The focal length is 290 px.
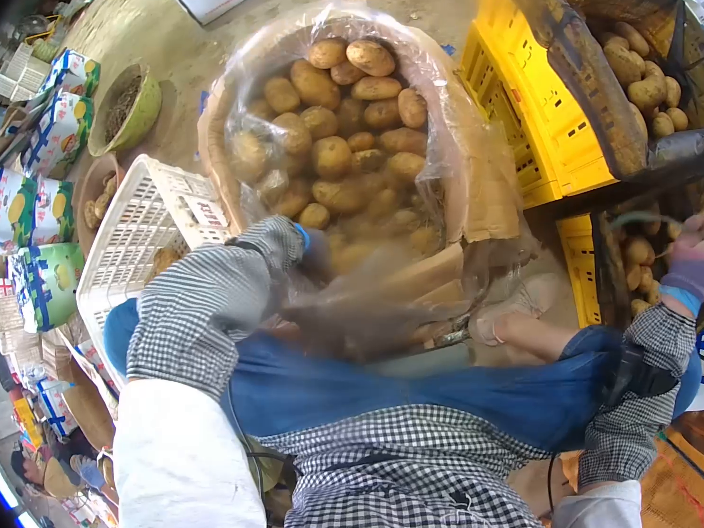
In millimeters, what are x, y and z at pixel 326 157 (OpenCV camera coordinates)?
(-50, -196, 515)

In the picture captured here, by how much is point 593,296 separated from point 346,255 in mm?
590

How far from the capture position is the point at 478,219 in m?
0.395

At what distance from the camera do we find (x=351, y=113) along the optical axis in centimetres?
55.7

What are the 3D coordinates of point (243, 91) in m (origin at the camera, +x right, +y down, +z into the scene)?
(-0.212, -0.319, 0.448)

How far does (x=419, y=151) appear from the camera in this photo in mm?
510

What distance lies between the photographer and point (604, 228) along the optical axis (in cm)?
37.5

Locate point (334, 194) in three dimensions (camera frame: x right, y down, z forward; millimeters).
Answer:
(-36, -137, 567)

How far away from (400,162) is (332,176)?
13.1cm

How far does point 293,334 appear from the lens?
469 mm

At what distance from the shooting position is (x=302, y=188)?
58.1 centimetres

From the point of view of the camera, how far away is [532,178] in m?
0.440

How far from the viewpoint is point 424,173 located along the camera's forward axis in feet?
1.503

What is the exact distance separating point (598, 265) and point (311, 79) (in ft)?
2.250

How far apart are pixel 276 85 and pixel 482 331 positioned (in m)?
0.667

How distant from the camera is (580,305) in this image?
1.849 ft

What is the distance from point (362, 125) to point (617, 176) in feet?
1.628
